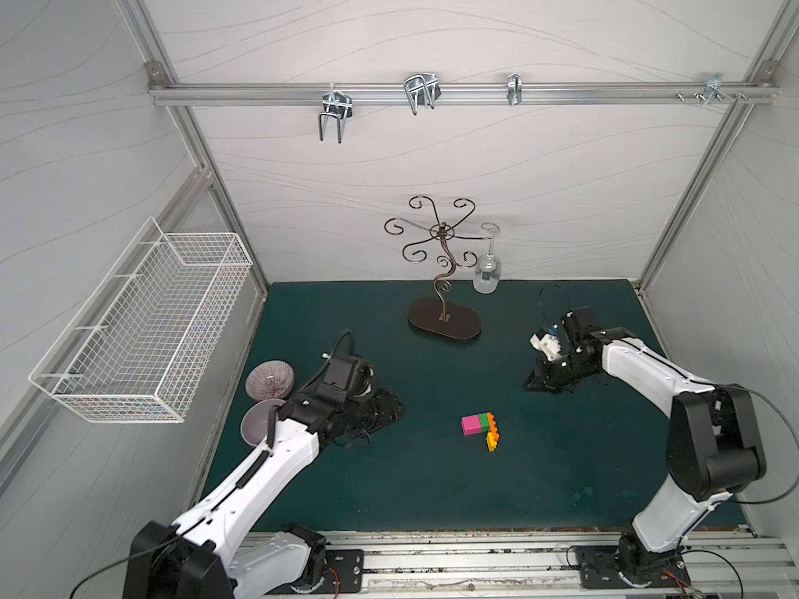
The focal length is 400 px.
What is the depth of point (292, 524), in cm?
68.6
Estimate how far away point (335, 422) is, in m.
0.58
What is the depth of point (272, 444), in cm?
51.0
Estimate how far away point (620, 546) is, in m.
0.69
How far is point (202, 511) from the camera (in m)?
0.43
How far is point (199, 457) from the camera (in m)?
0.94
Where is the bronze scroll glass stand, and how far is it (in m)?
(435, 316), 1.129 m
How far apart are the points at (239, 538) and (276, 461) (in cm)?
8.8
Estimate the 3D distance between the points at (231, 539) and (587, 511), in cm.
67.7
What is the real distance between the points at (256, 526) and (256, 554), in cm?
10.0
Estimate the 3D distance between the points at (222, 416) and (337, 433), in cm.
57.2
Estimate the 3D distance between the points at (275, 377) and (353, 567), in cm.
47.7
